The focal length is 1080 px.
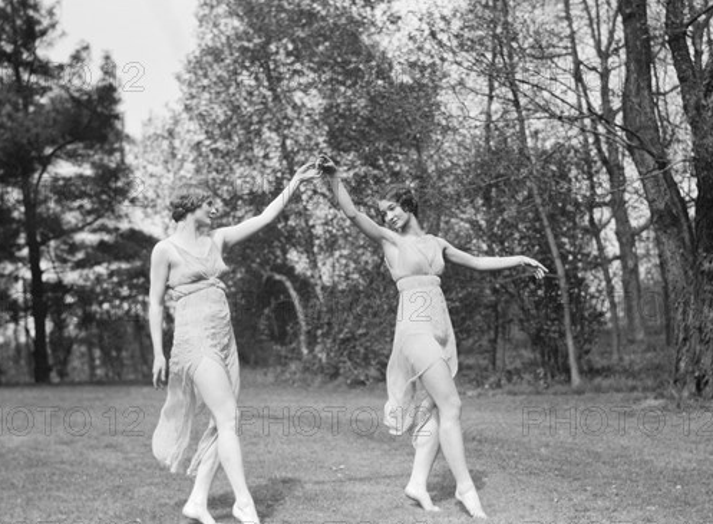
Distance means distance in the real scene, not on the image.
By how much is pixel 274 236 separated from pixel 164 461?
74.3ft

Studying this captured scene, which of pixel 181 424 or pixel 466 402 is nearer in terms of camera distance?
pixel 181 424

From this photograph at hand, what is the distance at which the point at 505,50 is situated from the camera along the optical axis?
72.5 feet

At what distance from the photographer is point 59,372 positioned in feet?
144

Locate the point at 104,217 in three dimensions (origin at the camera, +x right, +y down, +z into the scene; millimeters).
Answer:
(-8670, -1528, 37378)

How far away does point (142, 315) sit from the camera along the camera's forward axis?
4078 cm

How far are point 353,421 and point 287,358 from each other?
13.2 m

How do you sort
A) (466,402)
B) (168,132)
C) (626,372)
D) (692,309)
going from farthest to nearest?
1. (168,132)
2. (626,372)
3. (466,402)
4. (692,309)

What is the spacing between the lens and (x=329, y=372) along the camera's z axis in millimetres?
27536

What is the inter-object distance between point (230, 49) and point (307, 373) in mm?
9334

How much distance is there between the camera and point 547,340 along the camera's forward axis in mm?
23292

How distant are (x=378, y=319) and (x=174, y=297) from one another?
1822cm

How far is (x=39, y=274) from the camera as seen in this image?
36226mm

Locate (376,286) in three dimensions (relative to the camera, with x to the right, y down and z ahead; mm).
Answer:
(494, 599, 26621)

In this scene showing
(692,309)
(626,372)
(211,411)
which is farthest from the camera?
(626,372)

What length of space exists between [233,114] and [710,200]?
1645 centimetres

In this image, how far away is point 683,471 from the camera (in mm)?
10821

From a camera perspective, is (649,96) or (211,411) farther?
(649,96)

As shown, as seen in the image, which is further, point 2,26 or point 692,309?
point 2,26

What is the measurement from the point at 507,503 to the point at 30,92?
30.9 meters

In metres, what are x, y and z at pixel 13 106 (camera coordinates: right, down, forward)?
(-11.18, -5.05, 35.54)

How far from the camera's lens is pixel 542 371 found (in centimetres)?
2350

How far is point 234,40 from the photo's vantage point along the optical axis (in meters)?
30.3
